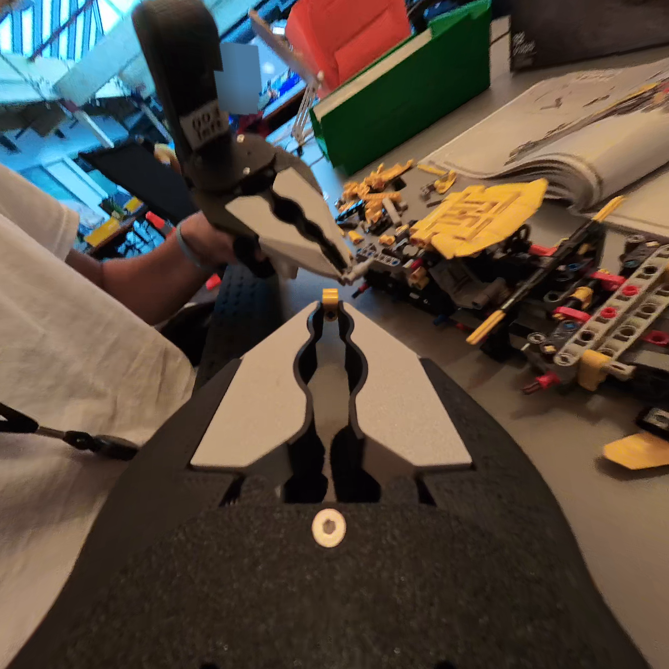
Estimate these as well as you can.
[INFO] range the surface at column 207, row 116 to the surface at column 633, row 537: 33.1 centimetres
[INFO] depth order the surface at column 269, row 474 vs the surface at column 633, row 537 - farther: the surface at column 633, row 537
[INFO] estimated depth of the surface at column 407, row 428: 7.2 centimetres
